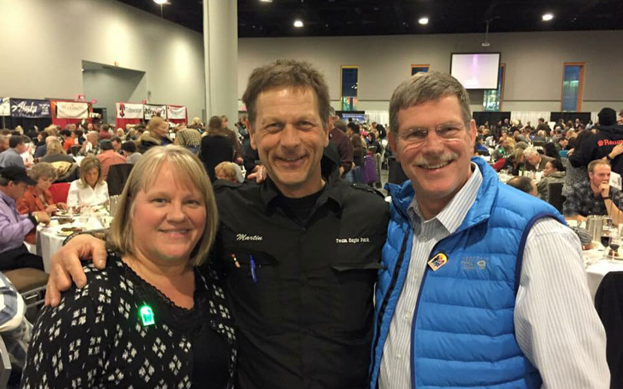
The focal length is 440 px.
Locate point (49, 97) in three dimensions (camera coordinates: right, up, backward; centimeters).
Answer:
(-884, 326, -1476)

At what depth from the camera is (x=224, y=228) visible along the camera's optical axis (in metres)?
1.55

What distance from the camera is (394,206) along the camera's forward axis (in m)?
1.54

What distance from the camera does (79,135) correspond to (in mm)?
11828

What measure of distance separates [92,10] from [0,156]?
10601mm

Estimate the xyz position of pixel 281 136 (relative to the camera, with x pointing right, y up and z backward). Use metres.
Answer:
(-0.10, 0.19, -1.42)

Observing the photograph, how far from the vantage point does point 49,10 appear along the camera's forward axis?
14.5 metres

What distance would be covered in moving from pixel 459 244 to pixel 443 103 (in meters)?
0.41

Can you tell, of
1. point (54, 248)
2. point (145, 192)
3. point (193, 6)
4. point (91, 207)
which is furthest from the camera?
point (193, 6)

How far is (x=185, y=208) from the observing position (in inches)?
53.1

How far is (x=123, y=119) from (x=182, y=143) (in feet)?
30.2

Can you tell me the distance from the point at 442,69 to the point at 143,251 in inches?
840

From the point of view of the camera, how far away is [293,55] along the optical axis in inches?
870

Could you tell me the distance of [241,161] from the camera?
835 centimetres

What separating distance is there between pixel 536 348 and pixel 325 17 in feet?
61.1

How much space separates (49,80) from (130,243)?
53.3 feet

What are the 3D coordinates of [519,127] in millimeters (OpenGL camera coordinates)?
(8264, 2652, -17438)

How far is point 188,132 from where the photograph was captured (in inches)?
325

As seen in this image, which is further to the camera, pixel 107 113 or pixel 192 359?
pixel 107 113

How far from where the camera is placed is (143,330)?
1226mm

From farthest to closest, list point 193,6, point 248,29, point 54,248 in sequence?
point 248,29, point 193,6, point 54,248

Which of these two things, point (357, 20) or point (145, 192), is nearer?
point (145, 192)
